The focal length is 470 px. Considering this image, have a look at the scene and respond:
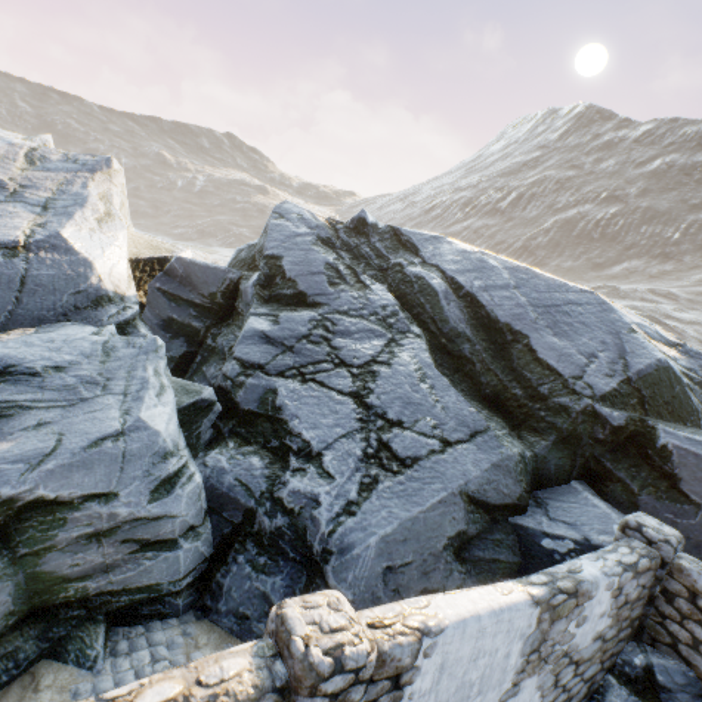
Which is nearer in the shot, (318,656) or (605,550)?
(318,656)

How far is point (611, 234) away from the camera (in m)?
69.8

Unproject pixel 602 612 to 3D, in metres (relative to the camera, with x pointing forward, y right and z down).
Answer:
(6.60, 3.31, 3.40)

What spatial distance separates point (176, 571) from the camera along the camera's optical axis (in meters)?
7.48

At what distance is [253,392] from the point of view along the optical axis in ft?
30.8

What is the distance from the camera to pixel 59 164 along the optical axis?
14.2m

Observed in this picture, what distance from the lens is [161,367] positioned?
9029 millimetres

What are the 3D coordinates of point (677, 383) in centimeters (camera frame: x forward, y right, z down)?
(1127, 764, 71)

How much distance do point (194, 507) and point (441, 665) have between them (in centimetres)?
427

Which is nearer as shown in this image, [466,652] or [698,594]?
[466,652]

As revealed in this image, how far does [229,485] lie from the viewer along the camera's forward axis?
27.1 feet

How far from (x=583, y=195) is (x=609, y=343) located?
77938 millimetres

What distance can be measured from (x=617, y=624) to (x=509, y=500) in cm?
224

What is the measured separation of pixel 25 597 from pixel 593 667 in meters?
7.65

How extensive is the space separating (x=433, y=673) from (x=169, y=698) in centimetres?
250

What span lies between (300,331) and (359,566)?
5.24 m

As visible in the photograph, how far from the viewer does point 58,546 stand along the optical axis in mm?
6304

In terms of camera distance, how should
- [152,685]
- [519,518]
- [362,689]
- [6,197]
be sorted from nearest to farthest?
[152,685], [362,689], [519,518], [6,197]

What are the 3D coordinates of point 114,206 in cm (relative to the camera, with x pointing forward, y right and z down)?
(1402, -723, -446)

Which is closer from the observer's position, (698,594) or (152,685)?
(152,685)

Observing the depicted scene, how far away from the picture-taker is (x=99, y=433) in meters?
6.77

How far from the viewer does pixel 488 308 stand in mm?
11799

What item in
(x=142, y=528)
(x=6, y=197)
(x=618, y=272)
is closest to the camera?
(x=142, y=528)
